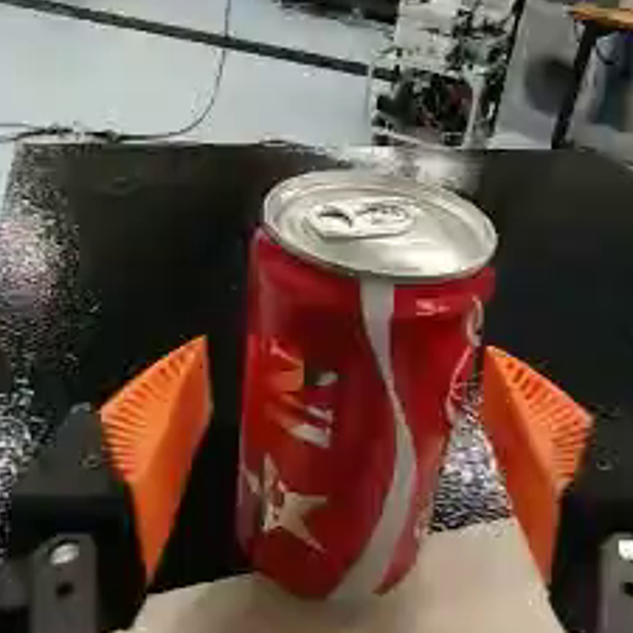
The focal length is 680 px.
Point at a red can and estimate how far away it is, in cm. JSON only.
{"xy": [372, 279], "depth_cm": 13.4}
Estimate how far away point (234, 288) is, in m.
0.327
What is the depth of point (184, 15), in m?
5.171
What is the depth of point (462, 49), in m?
2.841
